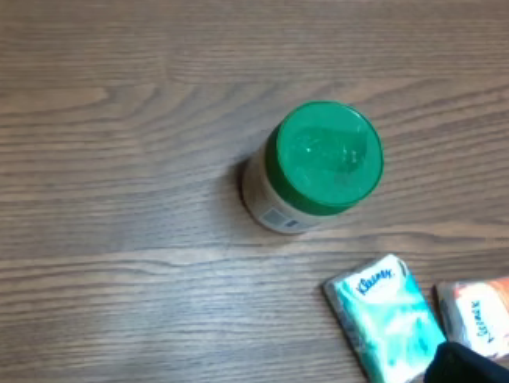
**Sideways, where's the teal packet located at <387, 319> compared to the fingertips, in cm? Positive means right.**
13.1

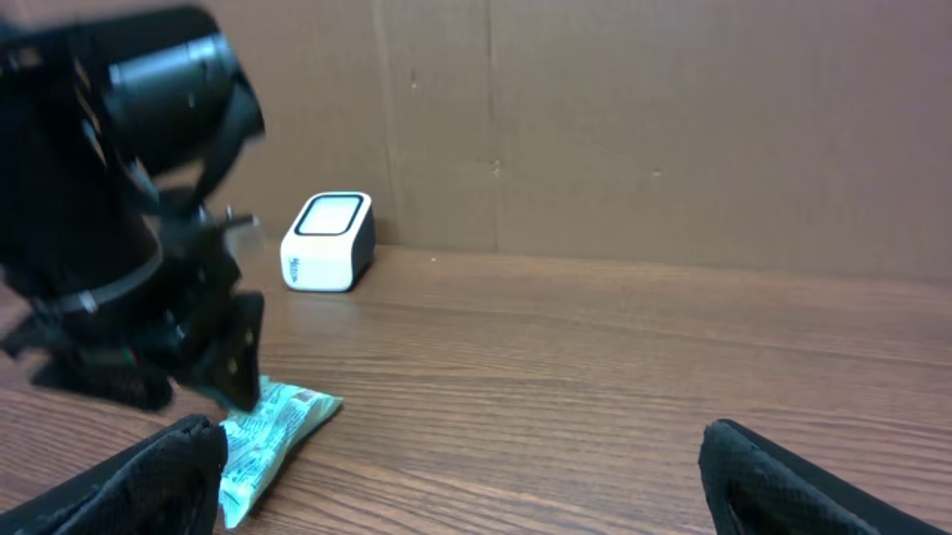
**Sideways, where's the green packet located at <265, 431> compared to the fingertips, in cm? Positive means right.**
-14.2

